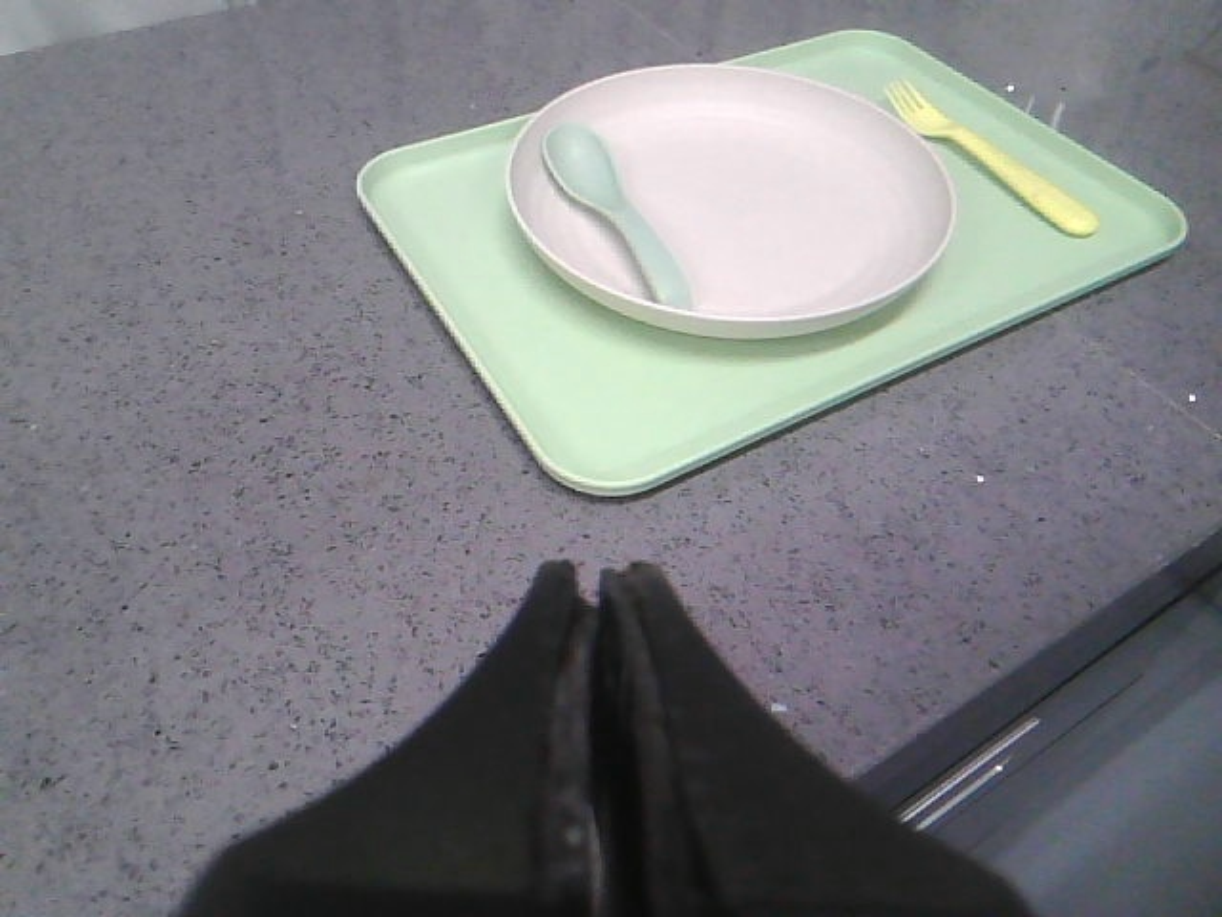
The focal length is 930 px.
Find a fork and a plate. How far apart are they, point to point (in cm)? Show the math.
Fork: pixel (1051, 201), depth ≈ 50.3 cm
Plate: pixel (799, 205), depth ≈ 50.1 cm
Gap in the image plane ≈ 13.4 cm
Depth gap = 50.3 - 50.1 = 0.2 cm
Straight-line distance = √(gap in the image plane² + depth gap²) = √(13.4² + 0.2²) = 13.4 cm
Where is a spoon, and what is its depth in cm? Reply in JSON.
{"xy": [575, 151], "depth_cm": 49.8}
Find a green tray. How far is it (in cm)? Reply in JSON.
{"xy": [621, 405], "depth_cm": 39.8}
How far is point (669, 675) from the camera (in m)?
0.089
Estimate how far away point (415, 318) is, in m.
0.438
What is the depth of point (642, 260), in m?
0.438
